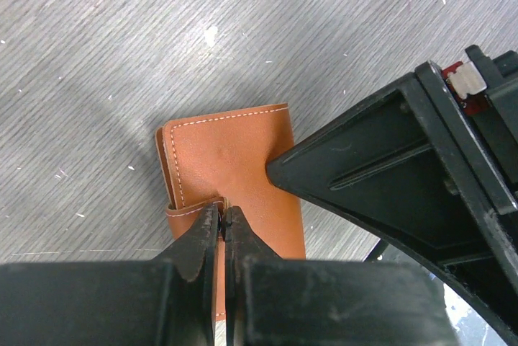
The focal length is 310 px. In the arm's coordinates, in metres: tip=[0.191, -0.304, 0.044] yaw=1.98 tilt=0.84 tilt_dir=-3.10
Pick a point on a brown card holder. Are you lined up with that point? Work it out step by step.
Brown card holder: at (217, 147)
Going straight down, the gripper lands at: (200, 200)
Error right in the picture ≈ 0.000 m
Error up in the picture ≈ 0.030 m
Picture right, in the arm's axes = (cos(yaw), sin(yaw)) = (cos(1.98), sin(1.98)) = (-0.398, 0.917)
Picture up, in the arm's axes = (-sin(yaw), cos(yaw)) = (-0.917, -0.398)
Move = error right × picture right + error up × picture up = 0.000 × (-0.398, 0.917) + 0.030 × (-0.917, -0.398) = (-0.028, -0.012) m
New position = tip + move = (0.191, -0.304) + (-0.028, -0.012) = (0.163, -0.316) m
Distance to move = √((-0.028)² + (-0.012)²) = 0.030 m
Lined up (within 0.02 m)? 0.030 ≥ 0.02, so no
